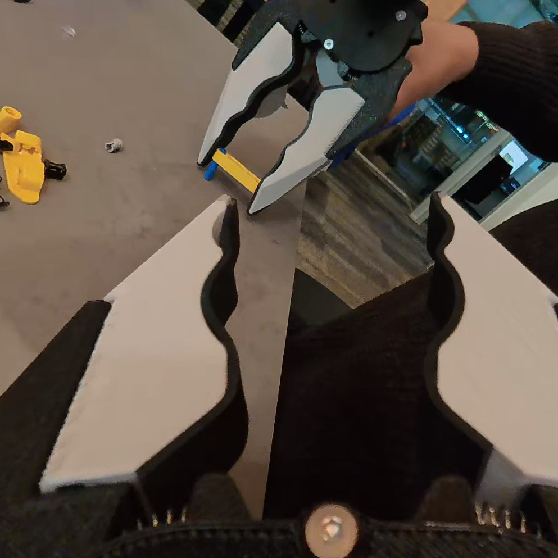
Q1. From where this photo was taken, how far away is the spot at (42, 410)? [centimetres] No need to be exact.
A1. 8 cm

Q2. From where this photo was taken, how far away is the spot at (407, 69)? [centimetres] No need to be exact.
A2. 25 cm

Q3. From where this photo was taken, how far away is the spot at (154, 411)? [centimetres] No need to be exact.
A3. 7 cm

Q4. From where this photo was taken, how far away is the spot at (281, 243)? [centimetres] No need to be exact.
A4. 32 cm

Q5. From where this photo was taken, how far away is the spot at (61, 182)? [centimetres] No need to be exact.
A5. 22 cm

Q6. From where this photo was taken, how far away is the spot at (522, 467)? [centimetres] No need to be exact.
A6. 6 cm

